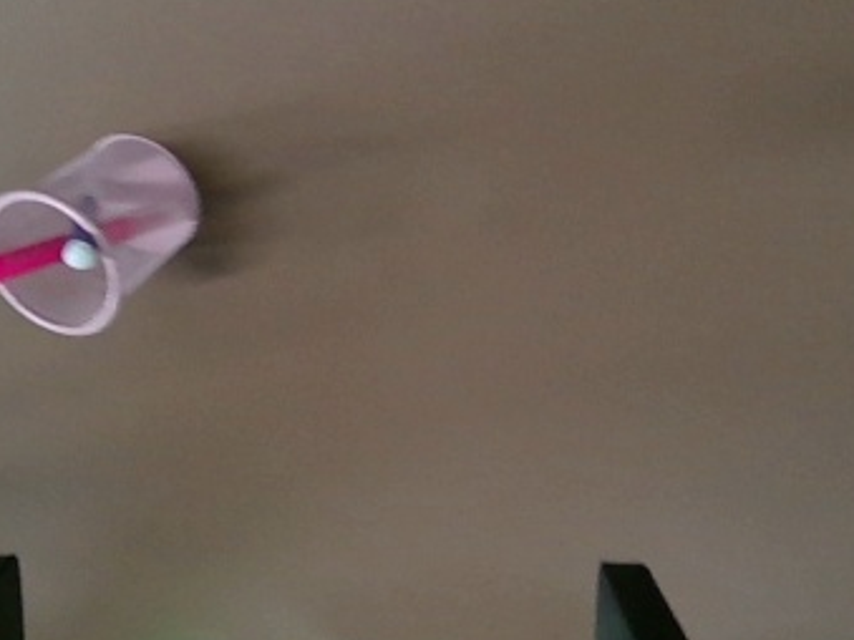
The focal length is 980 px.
the holder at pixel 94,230 forward distance from tips along the gripper's pointing direction: 37 cm.
horizontal and vertical end effector correction for the holder: Left 14 cm and up 2 cm.
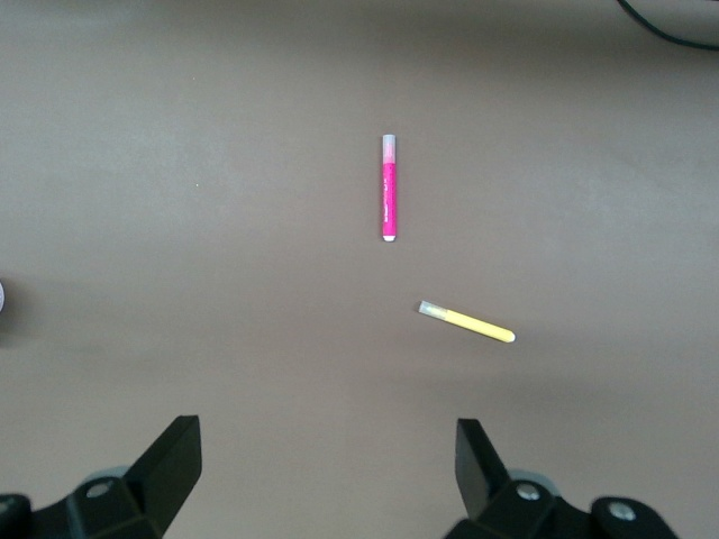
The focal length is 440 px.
the yellow pen at pixel 467,323 forward distance from tips along the gripper's pointing direction: 40 cm.
horizontal and vertical end effector correction for the pink pen at pixel 388,189: Right 5 cm and up 12 cm.
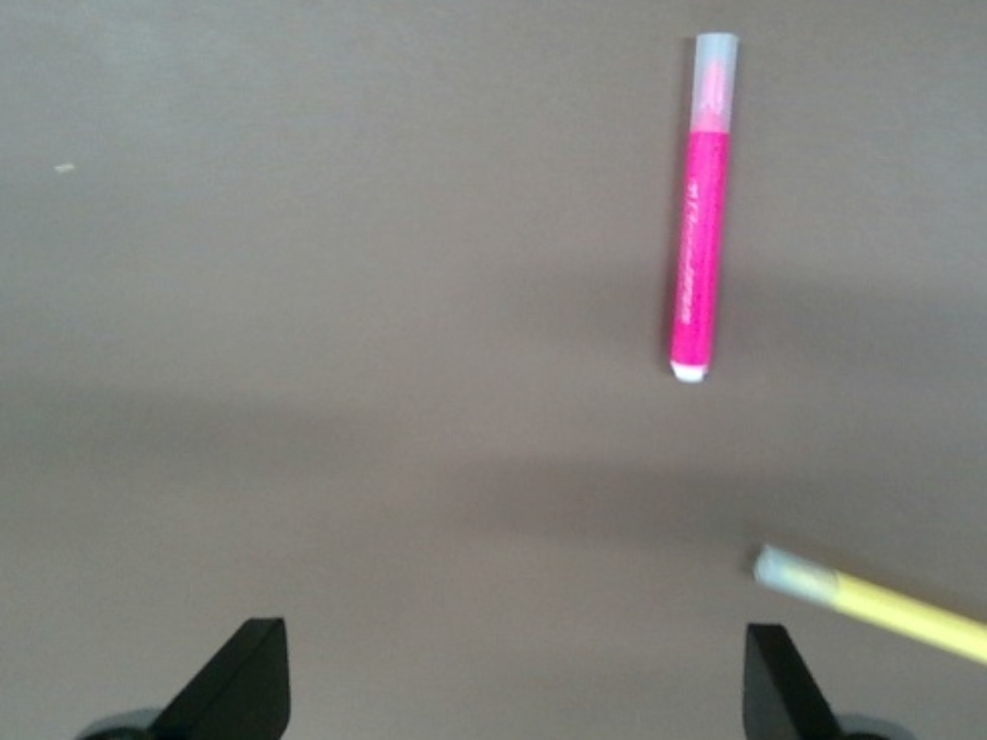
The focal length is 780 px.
the magenta pen at pixel 701,207 forward distance from tips along the gripper's pointing direction: 15 cm.
horizontal and vertical end effector correction for the magenta pen at pixel 701,207: Right 6 cm and up 10 cm.
